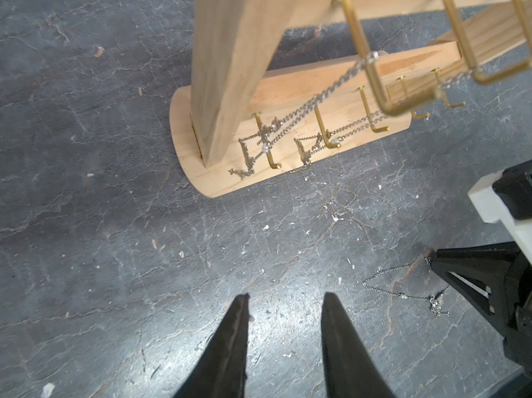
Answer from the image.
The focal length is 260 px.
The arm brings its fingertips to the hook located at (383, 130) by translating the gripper 10.4 centimetres right, 0.1 centimetres up and 19.1 centimetres forward.
